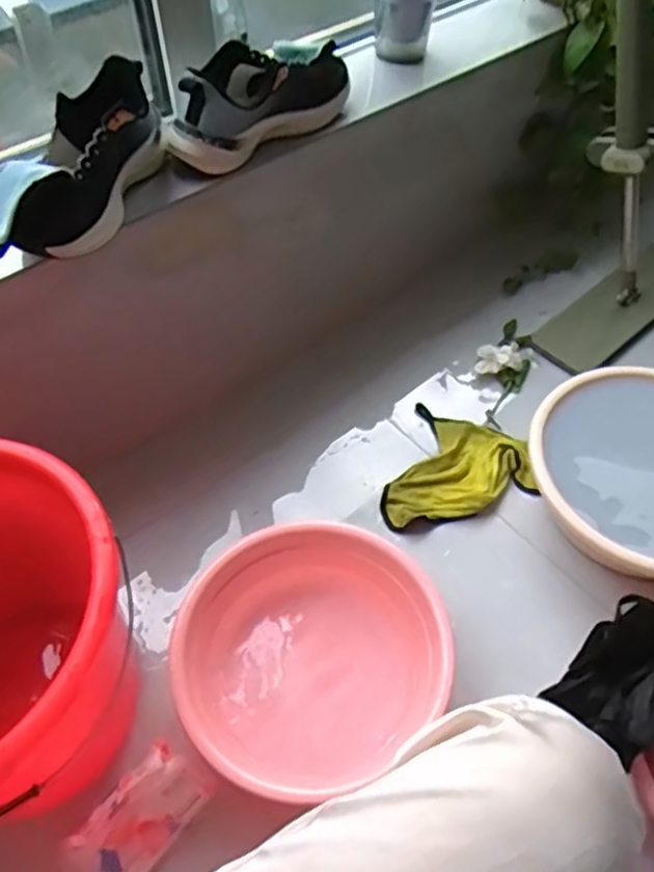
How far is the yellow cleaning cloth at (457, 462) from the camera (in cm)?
101.7
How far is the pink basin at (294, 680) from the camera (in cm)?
80.0
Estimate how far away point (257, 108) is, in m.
0.818
